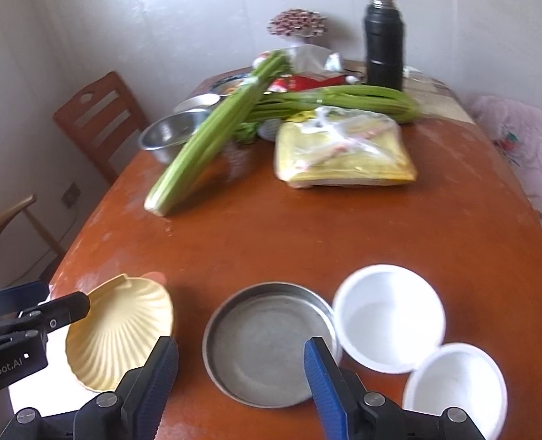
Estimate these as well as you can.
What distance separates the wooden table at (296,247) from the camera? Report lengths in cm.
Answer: 36.5 cm
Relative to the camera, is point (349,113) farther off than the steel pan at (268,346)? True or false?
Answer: true
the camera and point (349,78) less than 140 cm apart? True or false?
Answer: true
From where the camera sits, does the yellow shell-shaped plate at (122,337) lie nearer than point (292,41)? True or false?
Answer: true
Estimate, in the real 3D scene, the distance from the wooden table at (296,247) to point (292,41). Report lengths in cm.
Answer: 79.9 cm
